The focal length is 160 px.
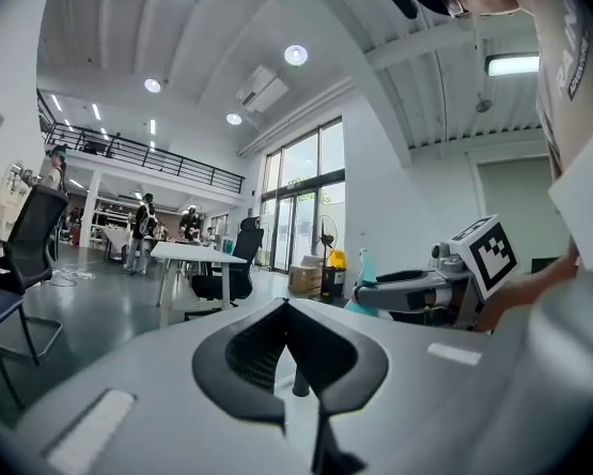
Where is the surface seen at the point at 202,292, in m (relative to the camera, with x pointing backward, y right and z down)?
(-1.124, -0.731, 0.447)

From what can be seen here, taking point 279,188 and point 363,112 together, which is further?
point 279,188

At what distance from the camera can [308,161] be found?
434.5cm

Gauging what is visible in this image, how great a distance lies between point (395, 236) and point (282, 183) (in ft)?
12.165

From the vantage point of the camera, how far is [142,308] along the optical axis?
1.205 m

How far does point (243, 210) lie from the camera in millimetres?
5916

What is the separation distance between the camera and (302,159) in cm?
449.6

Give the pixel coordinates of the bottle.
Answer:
[367,271]

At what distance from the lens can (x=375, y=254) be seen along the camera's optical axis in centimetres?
269.5

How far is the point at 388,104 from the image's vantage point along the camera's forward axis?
124.3cm

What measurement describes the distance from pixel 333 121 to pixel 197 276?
4.748 meters

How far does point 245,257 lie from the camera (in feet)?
4.914

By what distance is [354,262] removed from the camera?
115.46 inches

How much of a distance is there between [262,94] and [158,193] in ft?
16.078

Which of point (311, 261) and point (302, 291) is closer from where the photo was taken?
point (302, 291)

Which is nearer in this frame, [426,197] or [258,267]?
[426,197]

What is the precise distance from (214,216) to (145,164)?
11.553 ft

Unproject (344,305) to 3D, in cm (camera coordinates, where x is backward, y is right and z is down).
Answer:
(-244.3, 76.4, 107.4)
